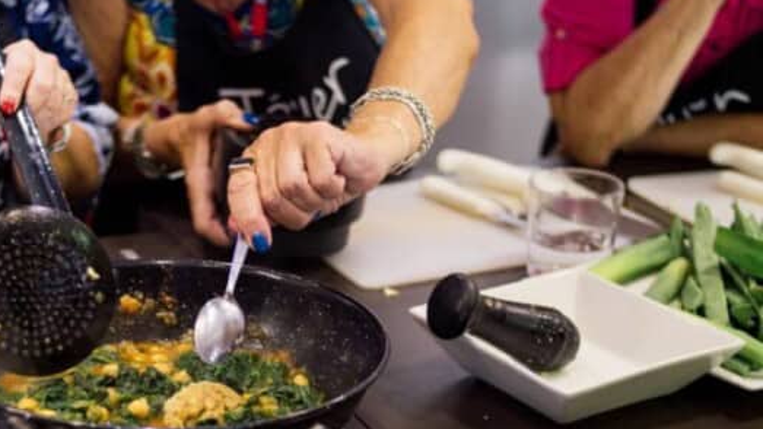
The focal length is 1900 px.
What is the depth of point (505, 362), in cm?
128.3
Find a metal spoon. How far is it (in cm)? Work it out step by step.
Pixel: (222, 315)
Opposite edges: (209, 362), (244, 240)
Size in pixels = √((244 − 209)² + (362 − 240)²) = 127 px
Actual size ≈ 8.5 cm
Distance = focal length × actual size ÷ size in pixels = 1900 × 8.5 ÷ 127 = 127.2 cm
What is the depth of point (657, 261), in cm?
146.4
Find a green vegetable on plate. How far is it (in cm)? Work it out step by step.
Pixel: (708, 266)
Opposite edges: (698, 203), (719, 324)
Size in pixels = √((719 − 698)² + (324 − 203)²) = 123 px
Actual size ≈ 9.2 cm
Distance = focal length × actual size ÷ size in pixels = 1900 × 9.2 ÷ 123 = 142.1 cm
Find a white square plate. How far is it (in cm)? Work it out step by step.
Pixel: (606, 353)
Opposite edges: (410, 312), (737, 348)
Size in pixels = √((737 − 410)² + (348 − 312)²) = 329 px
Actual size ≈ 23.0 cm
Distance = focal length × actual size ÷ size in pixels = 1900 × 23.0 ÷ 329 = 132.8 cm
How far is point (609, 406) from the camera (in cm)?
128.8
